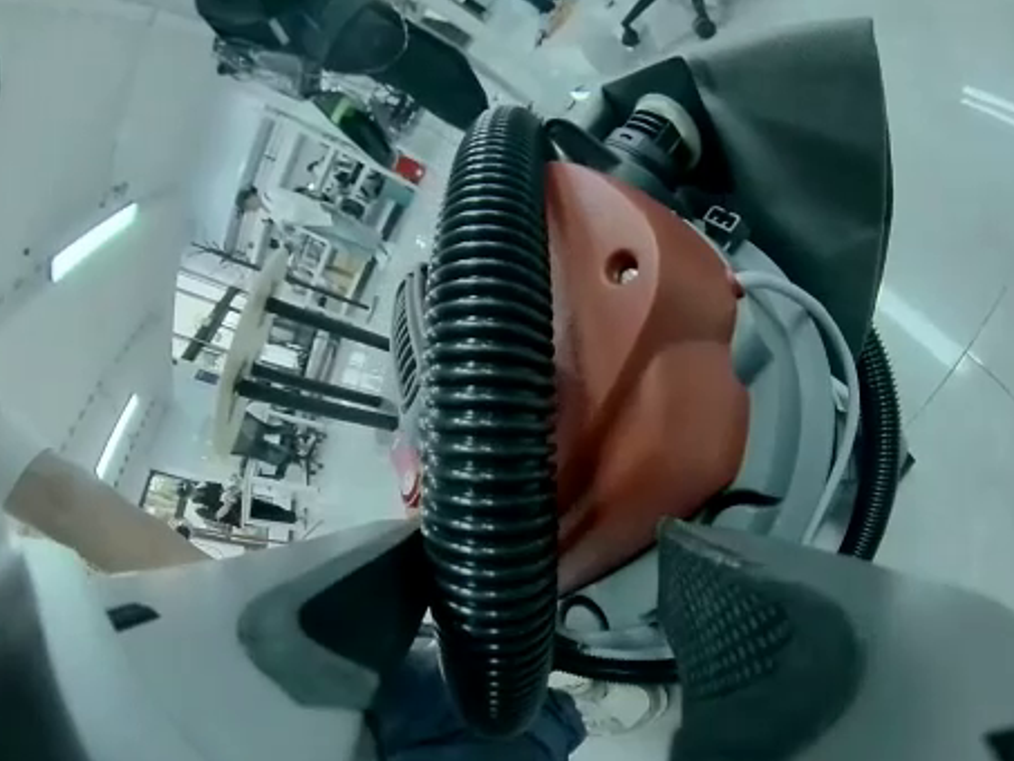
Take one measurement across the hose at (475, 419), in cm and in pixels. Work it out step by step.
Physical size ≈ 3.8 cm
Edges: (424, 419), (554, 419)
Size in pixels = 554 − 424 = 130 px
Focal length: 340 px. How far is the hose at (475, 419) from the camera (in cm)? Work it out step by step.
Depth = focal length × physical size ÷ size in pixels = 340 × 3.8 ÷ 130 = 9.9 cm
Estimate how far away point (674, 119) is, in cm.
18.4
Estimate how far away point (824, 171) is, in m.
0.154
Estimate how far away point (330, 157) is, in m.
3.012
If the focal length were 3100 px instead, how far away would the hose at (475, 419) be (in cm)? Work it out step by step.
Depth = focal length × physical size ÷ size in pixels = 3100 × 3.8 ÷ 130 = 90.6 cm
